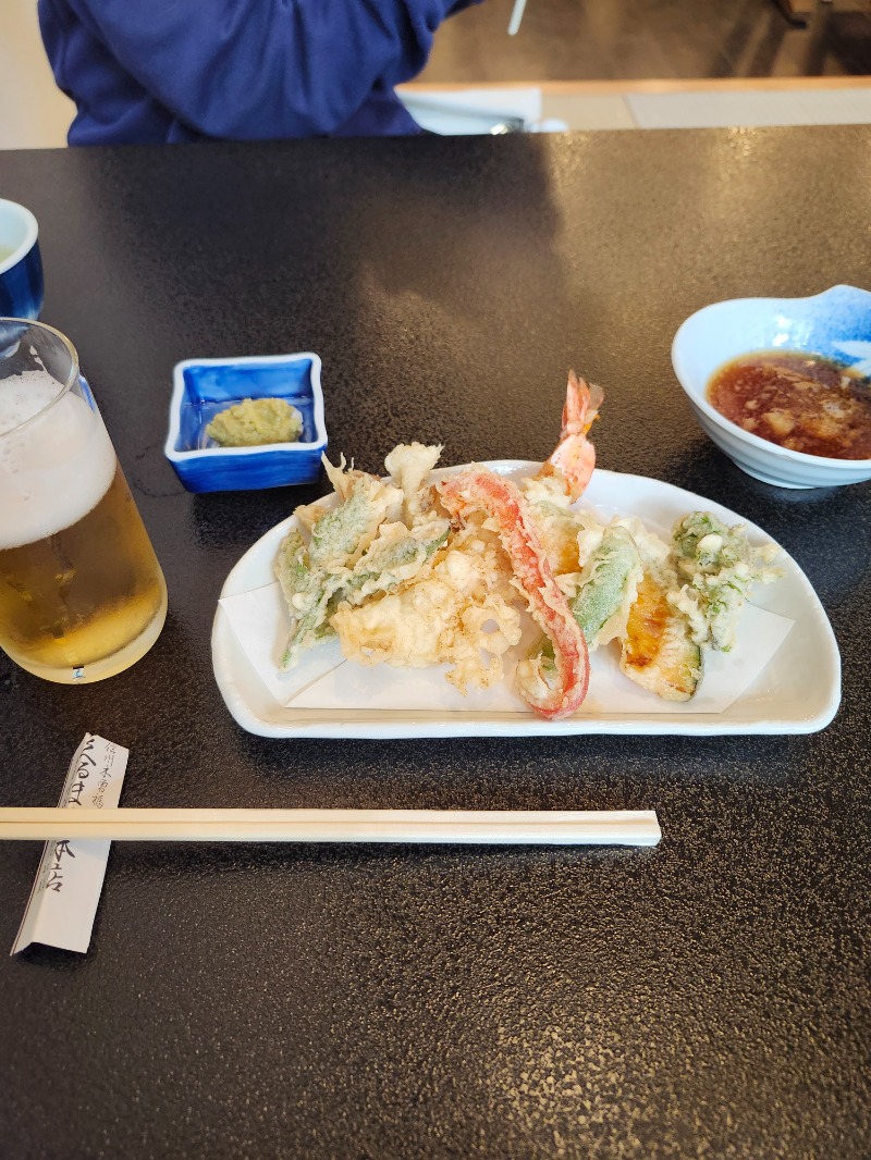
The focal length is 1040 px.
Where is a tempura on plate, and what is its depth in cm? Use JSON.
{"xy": [512, 571], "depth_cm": 42.1}
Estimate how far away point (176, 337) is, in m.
0.59
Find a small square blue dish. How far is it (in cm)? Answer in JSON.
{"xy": [229, 390], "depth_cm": 50.8}
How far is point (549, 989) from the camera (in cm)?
34.9
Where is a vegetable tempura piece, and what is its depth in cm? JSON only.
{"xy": [531, 588], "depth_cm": 40.8}
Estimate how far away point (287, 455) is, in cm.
47.0
